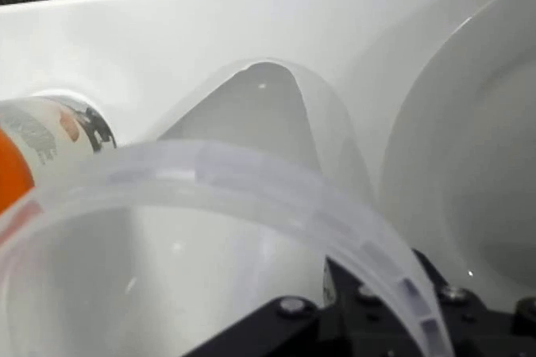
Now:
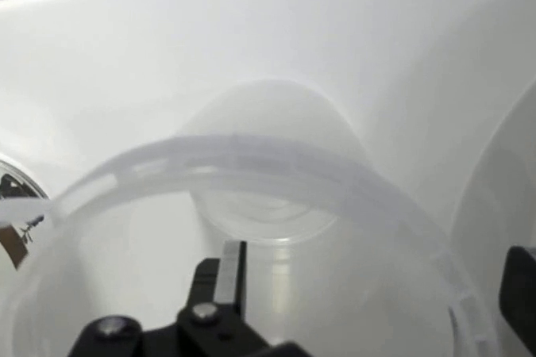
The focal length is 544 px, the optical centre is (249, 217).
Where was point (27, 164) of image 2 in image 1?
[100, 106]
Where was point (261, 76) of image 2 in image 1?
[267, 54]
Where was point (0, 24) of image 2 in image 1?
[103, 8]
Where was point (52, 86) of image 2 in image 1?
[130, 51]
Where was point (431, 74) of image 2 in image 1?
[374, 60]
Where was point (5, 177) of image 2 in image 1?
[89, 109]
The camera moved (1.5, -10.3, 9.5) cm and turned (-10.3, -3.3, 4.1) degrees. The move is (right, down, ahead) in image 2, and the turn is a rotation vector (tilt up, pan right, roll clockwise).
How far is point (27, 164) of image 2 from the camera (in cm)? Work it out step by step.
Match in image 1: (100, 106)
Lens distortion: small
Without the rotation = (100, 106) rotated by (10.3, 3.3, -4.1) degrees = (115, 12)
Parallax in y = 12 − 164 = -152 px
Pixels from centre = 12 − 217 = -205 px
Depth = (focal length × move down − pixels from centre × move ahead) ÷ parallax = (544 × (-10.3) − (-205) × 9.5) ÷ (-152) = (-5603.2 − (-1947.5)) ÷ (-152) = -3655.7 ÷ (-152) = 24.1 cm
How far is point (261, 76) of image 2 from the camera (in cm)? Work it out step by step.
Match in image 1: (267, 54)
Lens distortion: small
Without the rotation = (267, 54) rotated by (10.3, 3.3, -4.1) degrees = (285, -63)
Parallax in y = -63 − 76 = -139 px
Pixels from centre = -63 − 217 = -280 px
Depth = (focal length × move down − pixels from centre × move ahead) ÷ parallax = (544 × (-10.3) − (-280) × 9.5) ÷ (-139) = (-5603.2 − (-2660)) ÷ (-139) = -2943.2 ÷ (-139) = 21.2 cm
